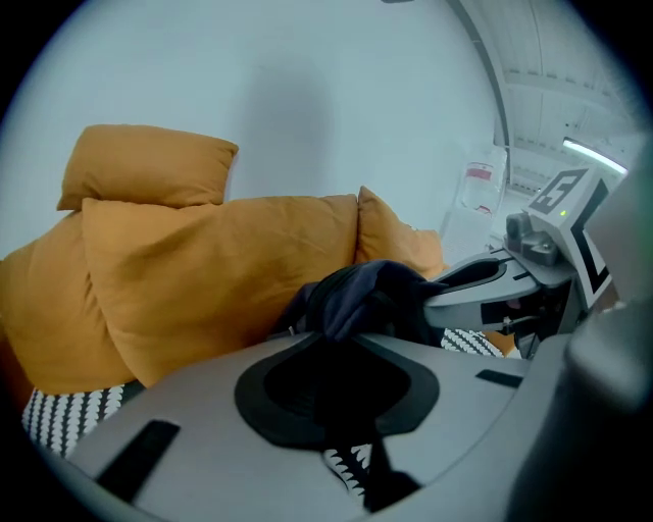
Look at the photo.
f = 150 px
Where along the depth axis is point column 197, row 219, counting from the camera, in centimeters? about 14.8 cm
As seen in the photo, which lies farther from the camera: point column 373, row 296 or point column 292, row 146? point column 292, row 146
How far back from the lens is point column 269, row 177, in centimeters? about 32.5 cm
I want to know how far point column 408, row 166 is from the camera. Report lengths in centimeters. about 52.9 cm
What's the as-the-crow-flies distance from point column 292, row 146 to point column 408, row 166, in centimeters? about 47.6 cm
If you measured from the camera, would point column 207, row 239 or point column 327, row 334 be closer? point column 327, row 334
Point column 327, row 334 to point column 373, row 296, how far, in centimeters? about 4.3 cm
Using depth, how far is point column 197, row 219 from point column 207, row 239, in centimeters? about 2.8 cm
